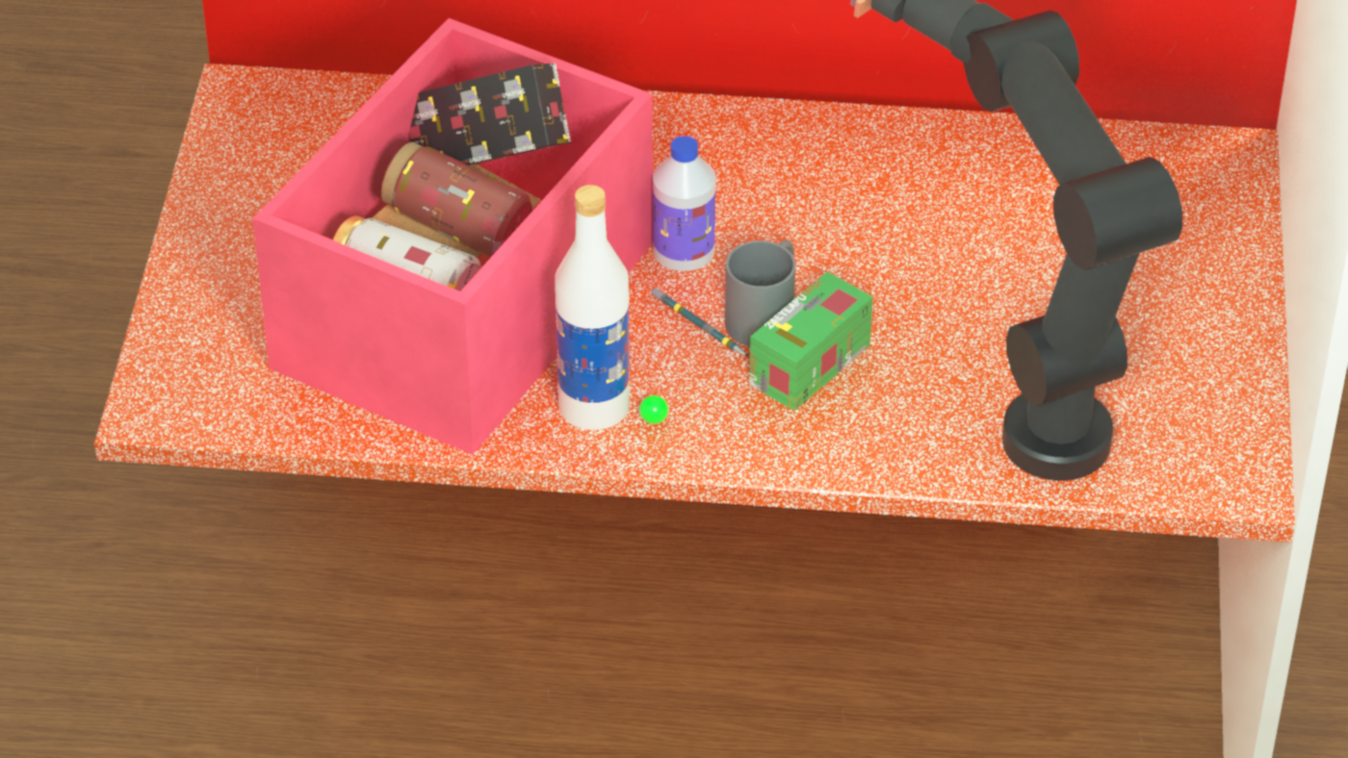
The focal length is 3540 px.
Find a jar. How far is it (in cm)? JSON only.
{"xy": [453, 198], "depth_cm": 376.9}
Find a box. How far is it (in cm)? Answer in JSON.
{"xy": [811, 341], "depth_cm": 375.3}
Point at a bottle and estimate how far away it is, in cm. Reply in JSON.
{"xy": [684, 208], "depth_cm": 387.3}
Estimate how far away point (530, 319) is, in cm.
374.2
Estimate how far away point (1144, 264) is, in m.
3.950
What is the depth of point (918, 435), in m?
3.759
